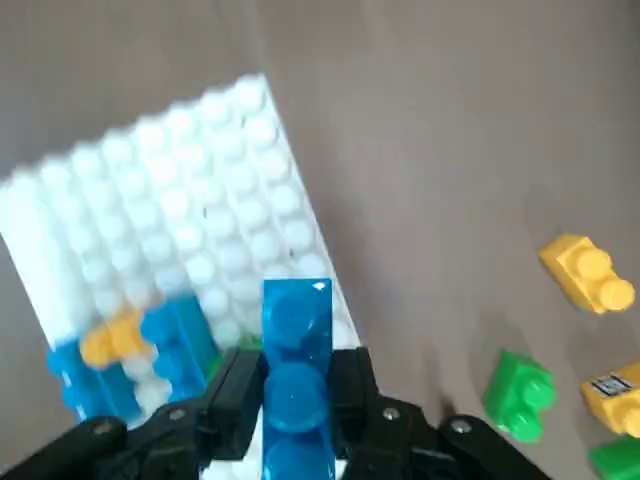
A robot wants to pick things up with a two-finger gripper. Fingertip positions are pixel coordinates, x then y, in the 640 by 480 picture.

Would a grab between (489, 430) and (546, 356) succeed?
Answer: Yes

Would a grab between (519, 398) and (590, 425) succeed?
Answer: No

